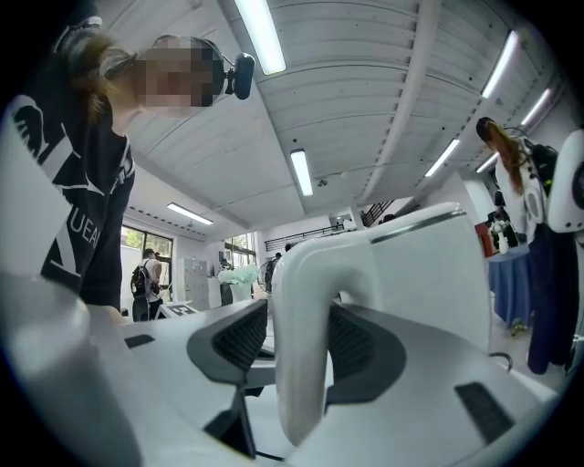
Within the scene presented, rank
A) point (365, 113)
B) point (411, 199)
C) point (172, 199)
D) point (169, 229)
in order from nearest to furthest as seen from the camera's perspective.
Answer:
point (365, 113)
point (172, 199)
point (169, 229)
point (411, 199)

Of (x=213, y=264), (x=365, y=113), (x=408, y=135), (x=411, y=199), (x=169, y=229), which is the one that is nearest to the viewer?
(x=365, y=113)

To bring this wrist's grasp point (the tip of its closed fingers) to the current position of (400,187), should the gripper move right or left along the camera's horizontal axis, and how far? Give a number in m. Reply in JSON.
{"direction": "right", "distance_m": 3.203}

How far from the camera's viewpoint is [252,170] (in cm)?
229.1

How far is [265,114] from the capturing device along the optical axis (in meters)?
1.24

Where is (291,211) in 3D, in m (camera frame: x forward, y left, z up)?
(4.161, 0.109, 0.671)

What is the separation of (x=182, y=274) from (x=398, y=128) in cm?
586.7

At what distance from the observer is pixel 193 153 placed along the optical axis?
1.63 meters

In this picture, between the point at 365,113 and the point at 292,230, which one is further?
the point at 292,230

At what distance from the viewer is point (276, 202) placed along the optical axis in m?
3.47

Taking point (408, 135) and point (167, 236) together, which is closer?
point (408, 135)

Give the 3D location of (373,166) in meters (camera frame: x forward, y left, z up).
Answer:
(2.573, -1.700, 1.445)

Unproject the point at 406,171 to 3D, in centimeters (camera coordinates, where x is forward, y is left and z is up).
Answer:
(277.4, -284.5, 156.5)

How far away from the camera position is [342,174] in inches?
97.18

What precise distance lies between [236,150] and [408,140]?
3.07 m

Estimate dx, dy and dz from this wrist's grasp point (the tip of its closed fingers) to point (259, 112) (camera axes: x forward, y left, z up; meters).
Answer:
(1.105, 0.387, 1.390)

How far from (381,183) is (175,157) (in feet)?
14.86

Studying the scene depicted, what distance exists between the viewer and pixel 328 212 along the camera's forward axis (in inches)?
157.21

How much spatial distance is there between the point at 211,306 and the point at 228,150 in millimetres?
4678

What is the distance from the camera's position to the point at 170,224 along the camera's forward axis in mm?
3355

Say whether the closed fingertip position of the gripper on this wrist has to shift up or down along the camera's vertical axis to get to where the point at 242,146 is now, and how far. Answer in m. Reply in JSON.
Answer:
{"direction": "up", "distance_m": 1.342}

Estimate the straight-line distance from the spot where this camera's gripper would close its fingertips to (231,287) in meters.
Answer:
0.41

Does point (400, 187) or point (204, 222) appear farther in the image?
point (400, 187)

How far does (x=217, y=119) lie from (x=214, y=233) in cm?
400.0

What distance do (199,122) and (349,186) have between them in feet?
11.03

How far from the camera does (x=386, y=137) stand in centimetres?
187.6

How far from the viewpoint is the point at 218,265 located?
4.98 meters
